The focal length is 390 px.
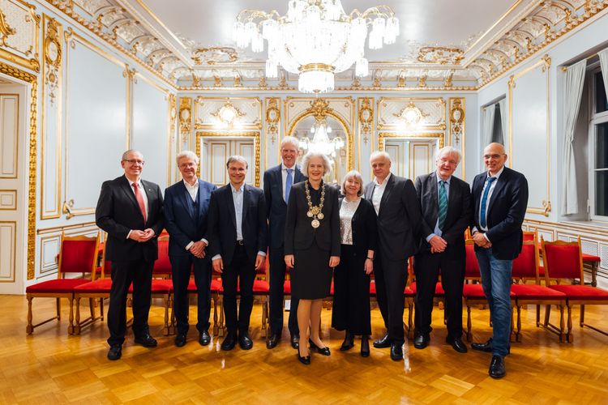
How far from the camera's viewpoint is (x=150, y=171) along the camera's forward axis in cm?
744

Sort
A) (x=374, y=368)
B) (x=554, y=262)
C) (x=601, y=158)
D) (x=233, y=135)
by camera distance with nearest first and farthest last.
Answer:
(x=374, y=368)
(x=554, y=262)
(x=601, y=158)
(x=233, y=135)

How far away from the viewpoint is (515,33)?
6.30m

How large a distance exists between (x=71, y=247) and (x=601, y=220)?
21.7ft

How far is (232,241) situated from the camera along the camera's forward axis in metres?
2.99

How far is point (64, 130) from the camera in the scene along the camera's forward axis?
5023 millimetres

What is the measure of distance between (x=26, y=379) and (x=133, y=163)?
1.62 metres

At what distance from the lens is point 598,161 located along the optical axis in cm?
545

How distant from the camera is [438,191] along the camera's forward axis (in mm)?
3074

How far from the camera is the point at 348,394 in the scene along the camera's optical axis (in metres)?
2.39

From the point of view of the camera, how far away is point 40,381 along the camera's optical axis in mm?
2545

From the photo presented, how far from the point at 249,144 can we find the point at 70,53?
13.8 feet

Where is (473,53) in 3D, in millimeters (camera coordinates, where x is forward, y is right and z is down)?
(7305, 3184, -2818)

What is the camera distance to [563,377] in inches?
104

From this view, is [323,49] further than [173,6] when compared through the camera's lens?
No

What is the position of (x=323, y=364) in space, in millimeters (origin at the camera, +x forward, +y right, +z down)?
(2818, 144, 1181)

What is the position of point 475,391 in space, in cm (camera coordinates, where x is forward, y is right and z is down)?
(244, 108, 119)

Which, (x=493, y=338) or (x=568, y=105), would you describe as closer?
(x=493, y=338)

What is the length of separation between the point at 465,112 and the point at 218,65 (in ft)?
17.8

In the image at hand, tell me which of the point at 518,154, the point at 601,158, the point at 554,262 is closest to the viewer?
the point at 554,262

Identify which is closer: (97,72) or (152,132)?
(97,72)

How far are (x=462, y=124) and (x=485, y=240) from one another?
6437mm

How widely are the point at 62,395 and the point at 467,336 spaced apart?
9.85 feet
